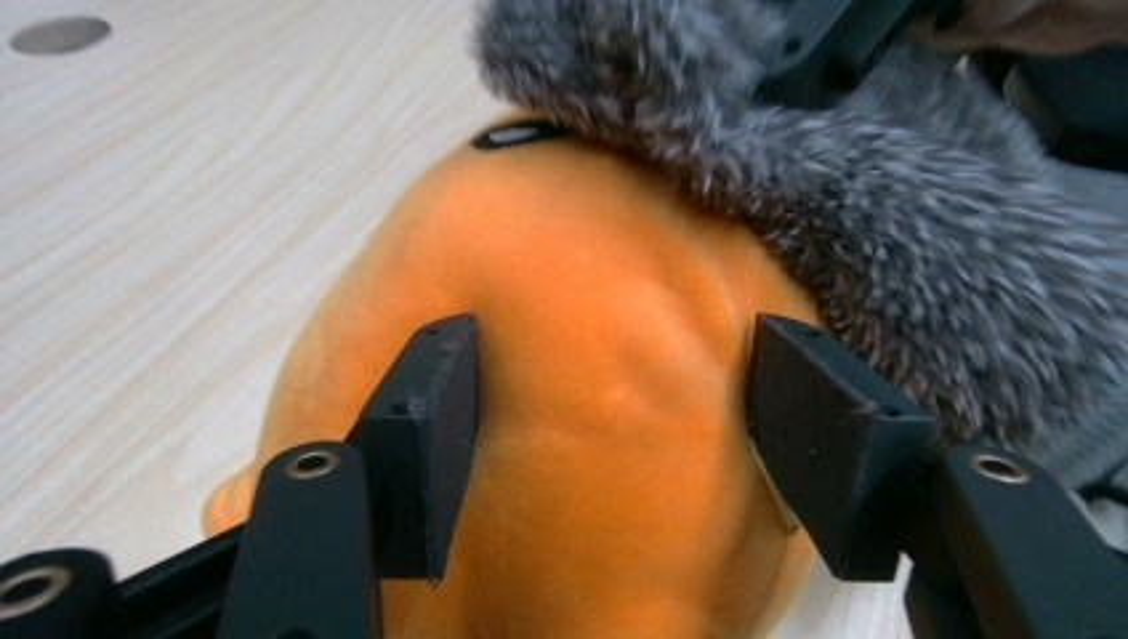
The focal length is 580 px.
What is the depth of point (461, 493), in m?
0.084
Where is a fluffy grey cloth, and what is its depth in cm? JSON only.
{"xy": [961, 270], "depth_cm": 10.0}
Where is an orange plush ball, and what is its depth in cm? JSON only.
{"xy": [623, 539], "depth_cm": 10.0}
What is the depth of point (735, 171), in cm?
9.9
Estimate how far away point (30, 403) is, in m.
0.187
